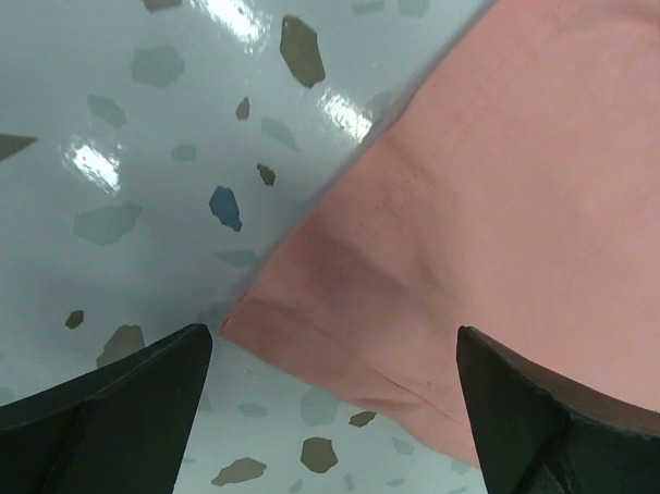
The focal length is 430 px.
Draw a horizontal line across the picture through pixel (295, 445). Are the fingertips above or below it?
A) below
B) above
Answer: B
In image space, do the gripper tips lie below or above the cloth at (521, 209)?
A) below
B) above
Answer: A
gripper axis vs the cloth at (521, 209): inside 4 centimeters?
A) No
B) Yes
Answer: A
